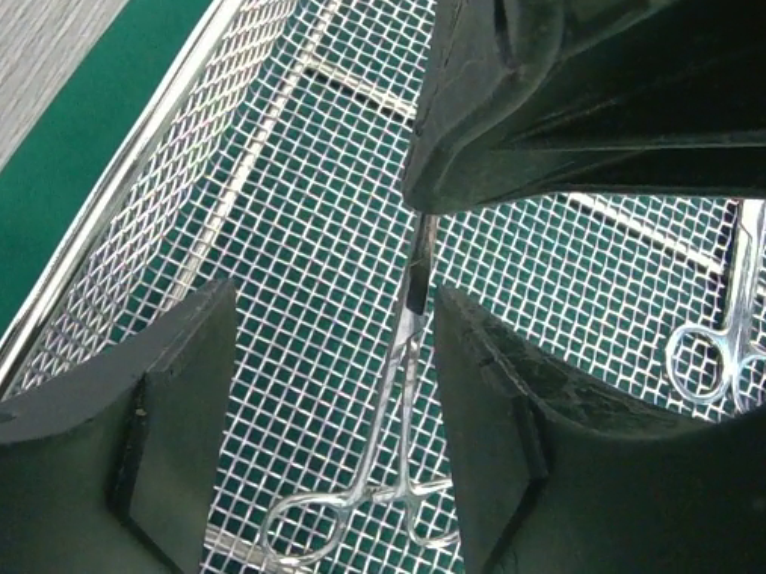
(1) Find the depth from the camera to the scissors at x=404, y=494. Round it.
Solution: 20 cm.
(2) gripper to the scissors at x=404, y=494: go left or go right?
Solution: Right.
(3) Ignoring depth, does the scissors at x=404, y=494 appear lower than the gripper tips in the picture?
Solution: Yes.
